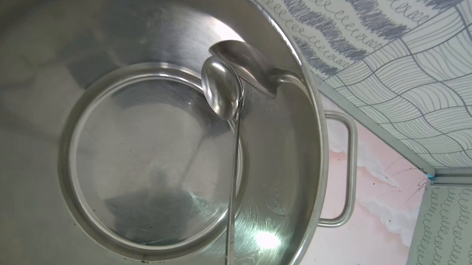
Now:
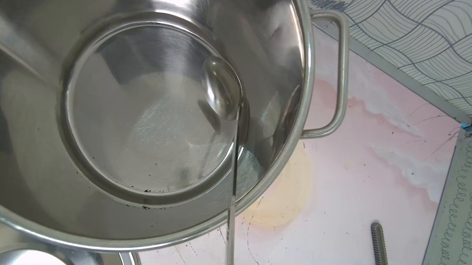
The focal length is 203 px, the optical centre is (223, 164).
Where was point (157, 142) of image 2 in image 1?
[161, 193]
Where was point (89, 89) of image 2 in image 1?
[94, 139]
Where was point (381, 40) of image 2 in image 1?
[366, 101]
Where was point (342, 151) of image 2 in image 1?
[331, 200]
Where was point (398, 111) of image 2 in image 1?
[378, 164]
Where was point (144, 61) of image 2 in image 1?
[152, 113]
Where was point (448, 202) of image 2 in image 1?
[416, 243]
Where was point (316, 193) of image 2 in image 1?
hidden
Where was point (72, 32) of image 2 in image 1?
[82, 87]
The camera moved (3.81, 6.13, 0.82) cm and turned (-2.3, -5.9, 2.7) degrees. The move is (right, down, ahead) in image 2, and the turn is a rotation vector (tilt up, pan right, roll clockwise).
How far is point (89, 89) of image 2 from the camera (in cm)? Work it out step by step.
In image 1: (94, 139)
Lens distortion: small, but non-square pixels can throw off triangulation
Depth by eye ~ 27.7 cm
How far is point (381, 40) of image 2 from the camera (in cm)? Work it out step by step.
In image 1: (366, 101)
Lens distortion: small, but non-square pixels can throw off triangulation
Depth by eye ~ 37.0 cm
